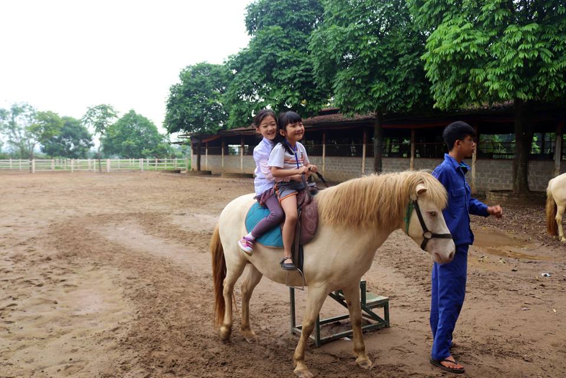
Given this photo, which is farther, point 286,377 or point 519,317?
point 519,317

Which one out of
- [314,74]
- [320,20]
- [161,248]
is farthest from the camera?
[320,20]

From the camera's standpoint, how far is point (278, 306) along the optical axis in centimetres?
475

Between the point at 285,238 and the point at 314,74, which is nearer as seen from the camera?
the point at 285,238

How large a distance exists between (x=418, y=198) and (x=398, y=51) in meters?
12.7

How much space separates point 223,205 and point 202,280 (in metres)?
7.30

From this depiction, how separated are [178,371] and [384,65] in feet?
44.1

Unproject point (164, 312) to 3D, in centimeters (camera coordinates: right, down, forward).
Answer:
(-136, 142, 445)

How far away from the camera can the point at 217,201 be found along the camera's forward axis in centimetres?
1394

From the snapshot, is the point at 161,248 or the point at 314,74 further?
the point at 314,74

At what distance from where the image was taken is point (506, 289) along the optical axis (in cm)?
510

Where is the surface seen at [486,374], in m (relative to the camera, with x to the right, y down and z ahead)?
(1.61, 1.47, 3.06)

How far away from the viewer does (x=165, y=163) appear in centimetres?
3788

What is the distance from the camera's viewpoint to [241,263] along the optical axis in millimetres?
3811

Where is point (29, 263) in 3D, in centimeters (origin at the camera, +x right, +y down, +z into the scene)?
(-412, 121, 627)

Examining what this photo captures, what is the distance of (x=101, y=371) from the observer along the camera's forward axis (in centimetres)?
321

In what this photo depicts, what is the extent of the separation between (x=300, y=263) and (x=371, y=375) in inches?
41.2

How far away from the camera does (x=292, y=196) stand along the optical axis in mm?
3250

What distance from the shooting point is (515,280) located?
5.44 m

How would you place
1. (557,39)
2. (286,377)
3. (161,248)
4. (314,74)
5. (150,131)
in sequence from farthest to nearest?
1. (150,131)
2. (314,74)
3. (557,39)
4. (161,248)
5. (286,377)

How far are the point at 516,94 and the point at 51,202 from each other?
47.7 ft

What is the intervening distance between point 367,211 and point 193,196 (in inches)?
523

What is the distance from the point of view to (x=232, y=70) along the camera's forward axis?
21.7 m
